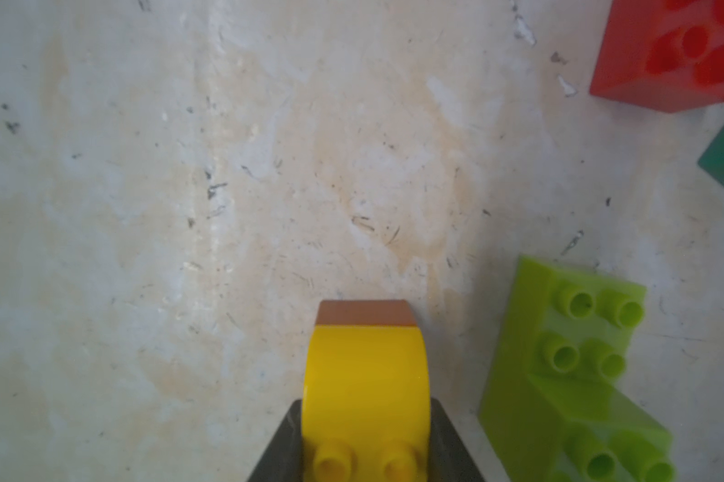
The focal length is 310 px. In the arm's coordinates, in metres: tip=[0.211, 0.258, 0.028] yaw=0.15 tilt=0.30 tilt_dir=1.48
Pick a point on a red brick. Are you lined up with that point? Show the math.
Red brick: pixel (690, 31)
Spot straight below the gripper: (370, 406)
Offset right in the image ≈ 0.083 m
Offset up in the image ≈ 0.101 m
Image right, in the arm's axes = (cos(yaw), sin(yaw)) = (cos(0.15), sin(0.15)) = (0.989, 0.149)
Image up, in the arm's axes = (-sin(yaw), cos(yaw)) = (-0.149, 0.989)
Move = offset right * image right + offset up * image up = 0.083 * (0.989, 0.149) + 0.101 * (-0.149, 0.989) = (0.067, 0.112) m
Goal = tip + move = (0.211, 0.258) + (0.067, 0.112) = (0.278, 0.370) m
Distance to move = sqrt(0.067^2 + 0.112^2) = 0.131 m
Lined up (within 0.02 m)? 0.131 >= 0.02, so no
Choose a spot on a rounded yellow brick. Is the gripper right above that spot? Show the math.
Rounded yellow brick: pixel (365, 366)
Spot straight below the gripper: (370, 406)
Offset right in the image ≈ -0.003 m
Offset up in the image ≈ 0.022 m
Image right, in the arm's axes = (cos(yaw), sin(yaw)) = (cos(0.15), sin(0.15)) = (0.989, 0.149)
Image up, in the arm's axes = (-sin(yaw), cos(yaw)) = (-0.149, 0.989)
Move = offset right * image right + offset up * image up = -0.003 * (0.989, 0.149) + 0.022 * (-0.149, 0.989) = (-0.006, 0.021) m
Goal = tip + move = (0.211, 0.258) + (-0.006, 0.021) = (0.205, 0.279) m
Distance to move = sqrt((-0.006)^2 + 0.021^2) = 0.022 m
Lined up (within 0.02 m)? 0.022 >= 0.02, so no
